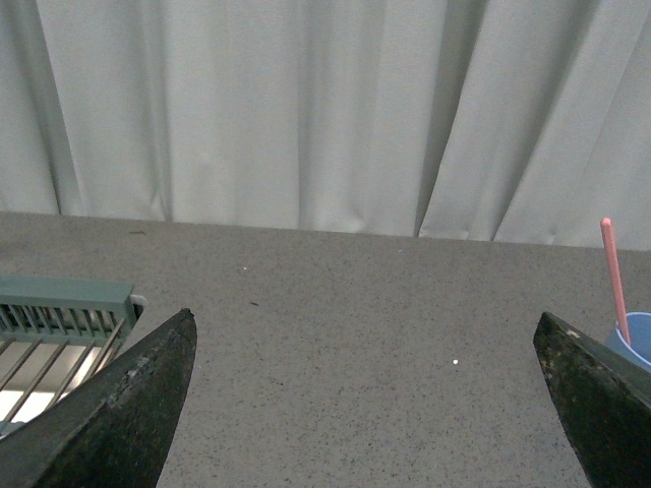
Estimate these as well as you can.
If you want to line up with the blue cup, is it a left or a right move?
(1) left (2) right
(2) right
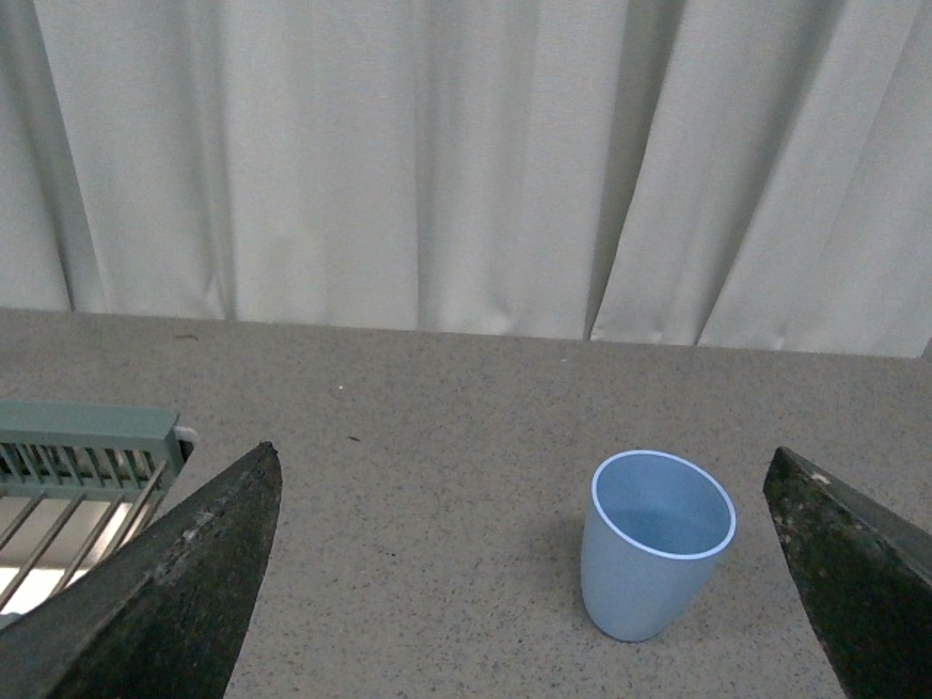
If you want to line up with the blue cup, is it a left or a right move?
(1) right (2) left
(1) right
